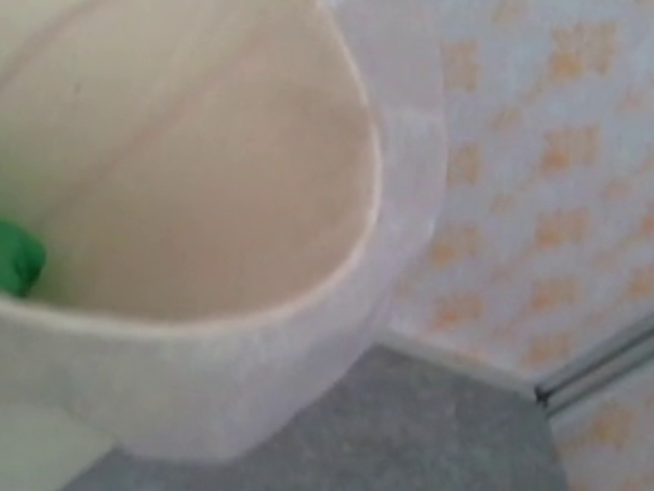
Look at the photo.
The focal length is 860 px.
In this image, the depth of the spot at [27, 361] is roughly 0.162 m.
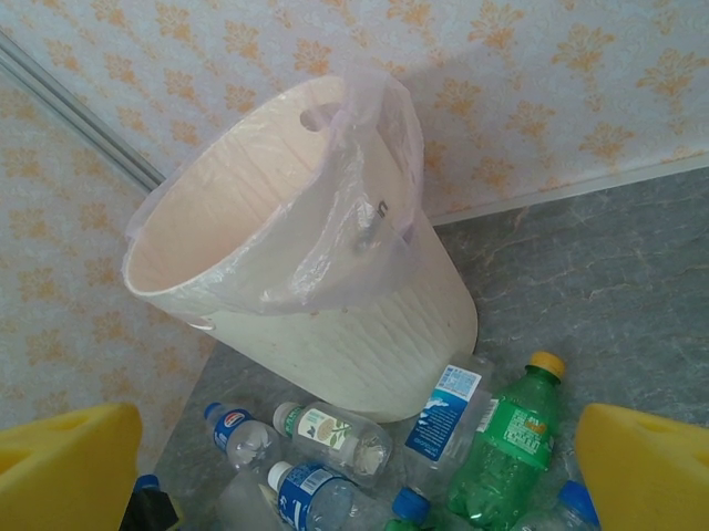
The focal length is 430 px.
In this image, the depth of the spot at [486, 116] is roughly 0.544 m.
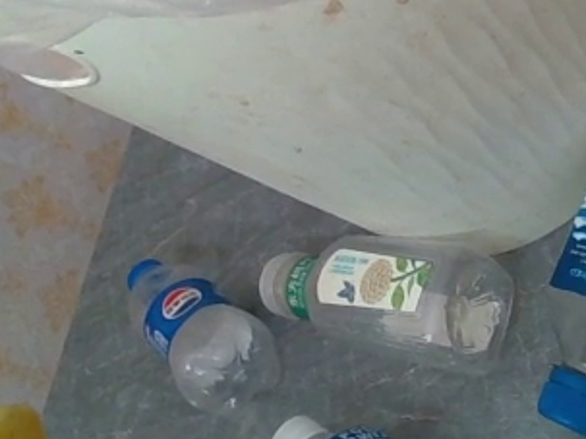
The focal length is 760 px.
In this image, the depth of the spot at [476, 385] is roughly 0.398 m.
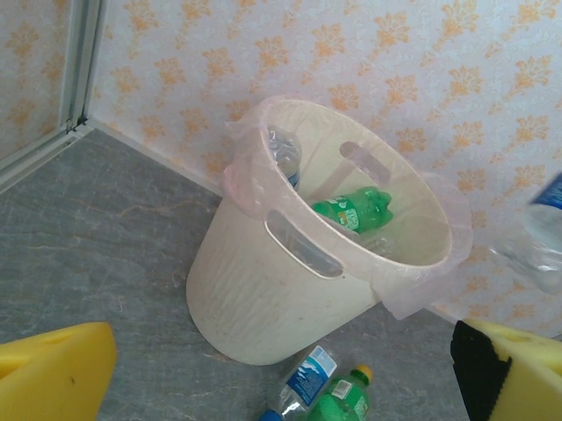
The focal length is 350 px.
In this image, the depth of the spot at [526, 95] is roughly 0.535 m.
